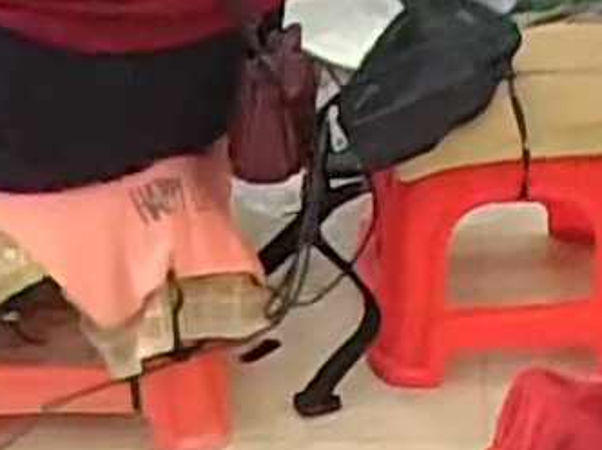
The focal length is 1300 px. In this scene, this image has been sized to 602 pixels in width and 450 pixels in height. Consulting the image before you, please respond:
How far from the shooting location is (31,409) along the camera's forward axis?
4.234 feet

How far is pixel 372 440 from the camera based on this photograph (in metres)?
1.285

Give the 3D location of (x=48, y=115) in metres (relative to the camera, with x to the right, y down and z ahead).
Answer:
(-0.244, -0.105, 1.283)

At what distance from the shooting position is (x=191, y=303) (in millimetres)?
1181

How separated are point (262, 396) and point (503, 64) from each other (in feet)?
1.364

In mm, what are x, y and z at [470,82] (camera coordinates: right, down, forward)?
(167, -141, 1281)

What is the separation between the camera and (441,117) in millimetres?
1263

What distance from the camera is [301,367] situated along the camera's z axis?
1.355m

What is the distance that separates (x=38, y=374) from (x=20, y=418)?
1.83 inches

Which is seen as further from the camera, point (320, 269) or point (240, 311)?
point (320, 269)

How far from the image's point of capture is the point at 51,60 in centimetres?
115.7

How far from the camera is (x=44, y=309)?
123.0 cm

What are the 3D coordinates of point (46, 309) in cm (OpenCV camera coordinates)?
(-23.7, 7.9, 123.1)

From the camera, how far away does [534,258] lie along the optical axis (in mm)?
1503

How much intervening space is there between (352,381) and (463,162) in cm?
25.3

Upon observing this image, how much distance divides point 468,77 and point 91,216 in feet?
1.276

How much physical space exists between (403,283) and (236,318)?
0.759ft

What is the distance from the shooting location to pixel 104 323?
48.72 inches

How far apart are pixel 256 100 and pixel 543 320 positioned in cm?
35.0

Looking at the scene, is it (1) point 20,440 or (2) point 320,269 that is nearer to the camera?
(1) point 20,440
